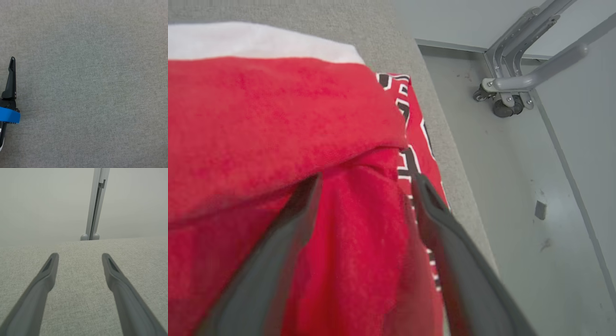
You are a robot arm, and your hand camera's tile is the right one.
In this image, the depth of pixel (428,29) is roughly 61.5 cm.
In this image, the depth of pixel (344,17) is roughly 19.9 cm.
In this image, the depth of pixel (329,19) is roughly 19.0 cm.
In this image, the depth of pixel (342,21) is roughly 19.6 cm.
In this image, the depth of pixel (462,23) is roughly 62.6 cm.
